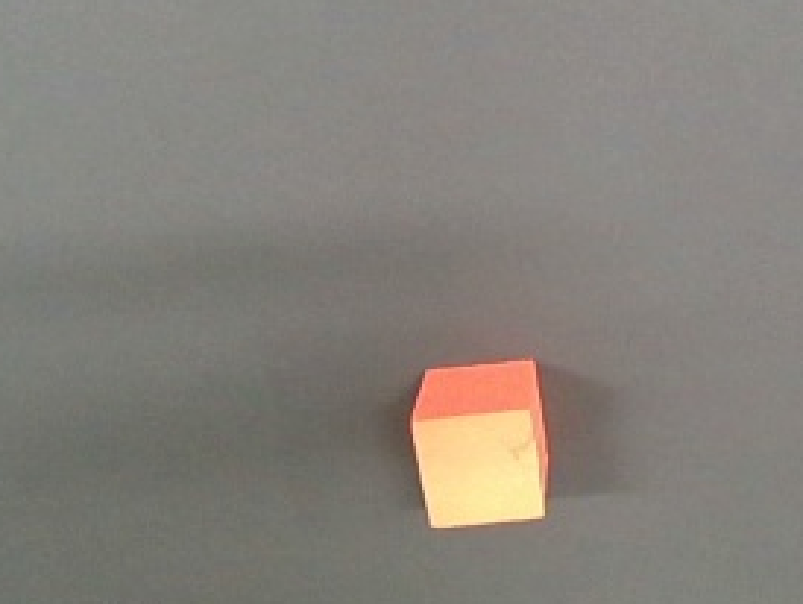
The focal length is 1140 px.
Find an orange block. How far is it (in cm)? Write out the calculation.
Pixel: (479, 438)
Endpoints: (472, 364), (488, 522)
Apparent size = √((488 − 472)² + (522 − 364)²) = 159 px
Physical size ≈ 8.3 cm
Depth = focal length × physical size / apparent size = 1140 × 8.3 / 159 = 59.5 cm
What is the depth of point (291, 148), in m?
0.577
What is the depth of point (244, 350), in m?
0.614
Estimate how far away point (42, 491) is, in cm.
64.5
